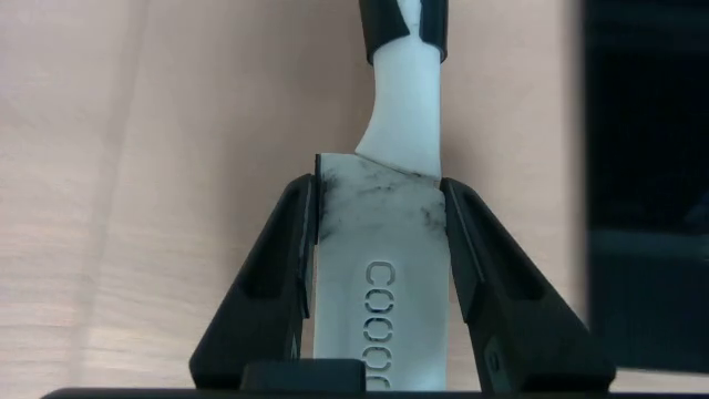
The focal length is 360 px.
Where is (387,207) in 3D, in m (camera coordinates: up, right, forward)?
(-0.003, 0.011, 0.118)

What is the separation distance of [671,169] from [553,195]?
2.28 inches

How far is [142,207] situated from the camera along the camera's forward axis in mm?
164

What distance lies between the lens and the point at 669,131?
17.1 centimetres

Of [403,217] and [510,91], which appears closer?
[403,217]

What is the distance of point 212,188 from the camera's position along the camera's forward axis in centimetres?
16.6

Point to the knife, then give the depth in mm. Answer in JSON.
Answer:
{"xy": [381, 232], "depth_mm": 117}

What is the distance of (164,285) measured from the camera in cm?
15.8

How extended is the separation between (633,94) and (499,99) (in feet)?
0.209

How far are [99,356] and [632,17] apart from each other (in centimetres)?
28.8

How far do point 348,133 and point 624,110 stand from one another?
133 millimetres

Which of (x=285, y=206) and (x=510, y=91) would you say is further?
(x=510, y=91)

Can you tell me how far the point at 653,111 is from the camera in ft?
0.564

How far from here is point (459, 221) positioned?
10.7 centimetres

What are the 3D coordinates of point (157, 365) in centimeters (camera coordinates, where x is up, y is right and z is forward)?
(-7.0, -8.3, 15.2)

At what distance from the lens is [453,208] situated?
0.113 metres

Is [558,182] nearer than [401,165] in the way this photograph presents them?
No

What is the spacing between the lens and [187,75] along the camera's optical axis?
17.6cm
